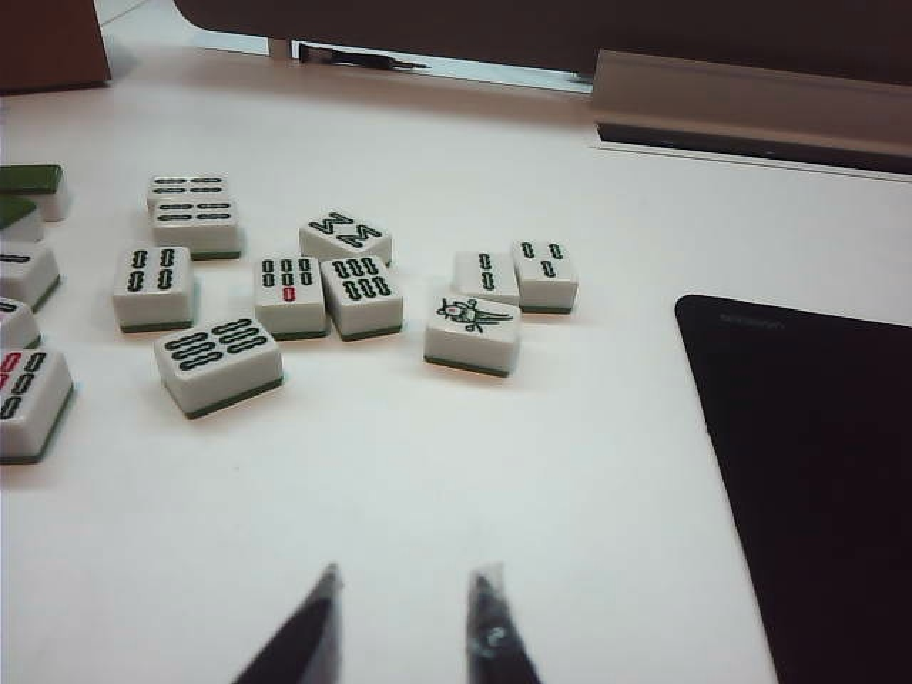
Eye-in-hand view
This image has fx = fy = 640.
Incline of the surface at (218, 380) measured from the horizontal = 86 deg
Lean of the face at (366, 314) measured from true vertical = 2 deg
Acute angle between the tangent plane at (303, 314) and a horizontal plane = 87 deg
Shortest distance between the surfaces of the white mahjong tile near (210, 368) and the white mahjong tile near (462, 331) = 6.8 cm
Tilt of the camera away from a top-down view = 52 deg
